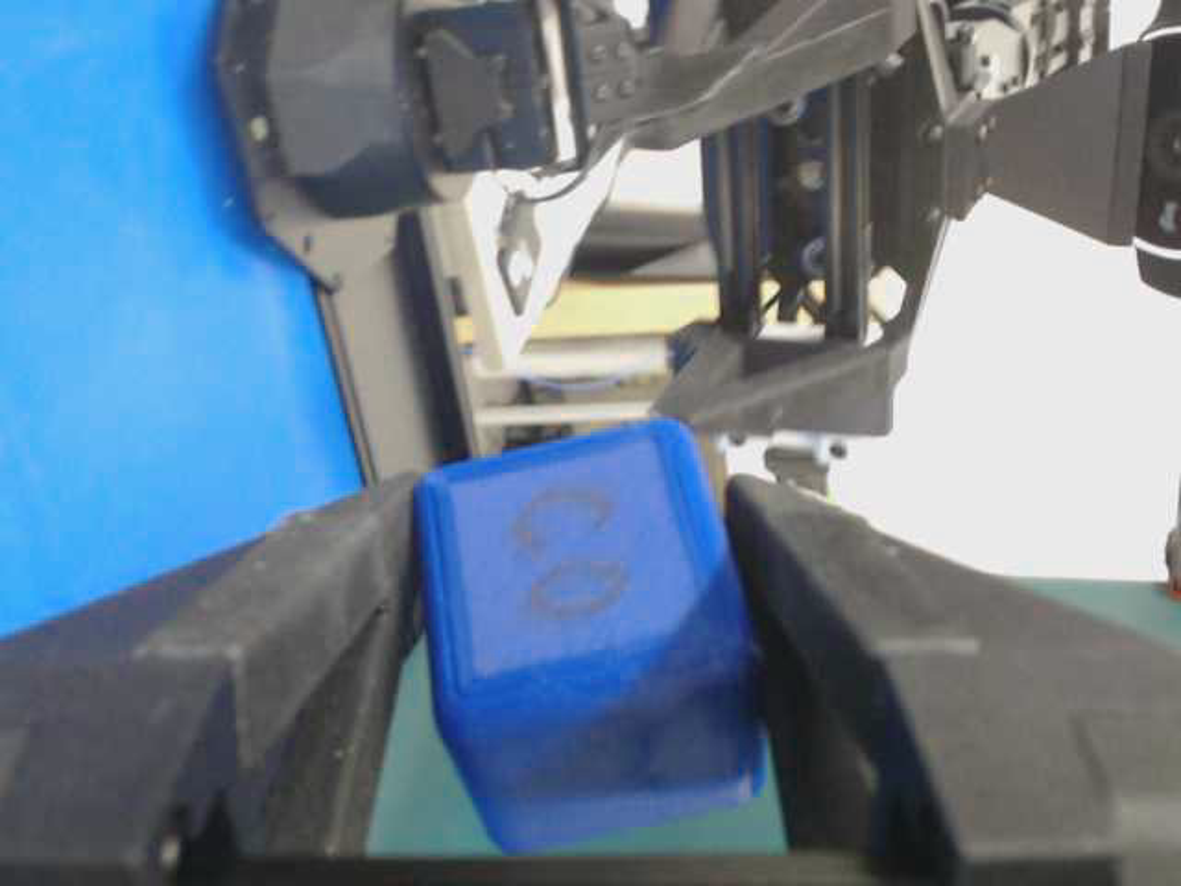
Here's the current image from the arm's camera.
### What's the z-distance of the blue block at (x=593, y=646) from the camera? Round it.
5 in

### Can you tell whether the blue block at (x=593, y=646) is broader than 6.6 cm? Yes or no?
no

